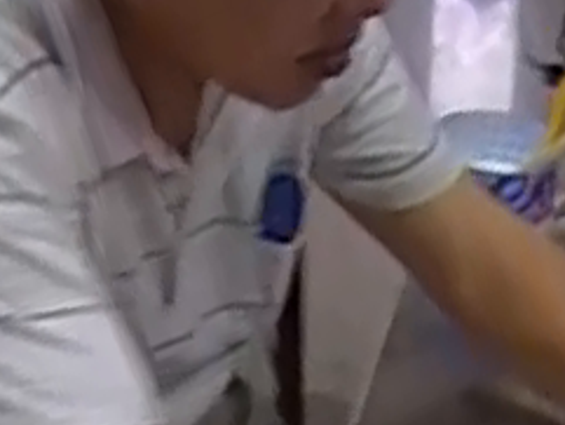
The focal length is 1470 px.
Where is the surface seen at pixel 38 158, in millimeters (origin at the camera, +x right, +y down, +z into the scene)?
(-113, -25, 699)

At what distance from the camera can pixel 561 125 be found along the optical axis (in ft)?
3.560

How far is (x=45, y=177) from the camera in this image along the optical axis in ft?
2.266

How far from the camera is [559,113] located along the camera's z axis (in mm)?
1084

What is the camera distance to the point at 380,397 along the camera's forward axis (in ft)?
3.388

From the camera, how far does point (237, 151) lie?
0.861 meters

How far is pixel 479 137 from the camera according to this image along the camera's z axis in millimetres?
1134

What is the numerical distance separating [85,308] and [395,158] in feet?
1.079

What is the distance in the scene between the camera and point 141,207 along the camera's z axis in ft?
2.739

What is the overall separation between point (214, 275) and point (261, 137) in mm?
98

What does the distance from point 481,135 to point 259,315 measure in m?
0.271

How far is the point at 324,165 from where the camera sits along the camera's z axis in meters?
0.966

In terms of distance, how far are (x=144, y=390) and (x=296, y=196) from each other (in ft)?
1.097

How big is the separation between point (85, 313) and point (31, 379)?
3.8 centimetres

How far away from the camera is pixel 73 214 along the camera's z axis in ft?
2.314

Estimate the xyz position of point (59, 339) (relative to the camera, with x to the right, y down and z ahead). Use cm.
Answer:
(-10.0, 5.8, 67.7)

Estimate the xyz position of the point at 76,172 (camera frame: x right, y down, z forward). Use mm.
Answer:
(-105, -20, 771)

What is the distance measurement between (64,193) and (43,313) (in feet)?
0.184
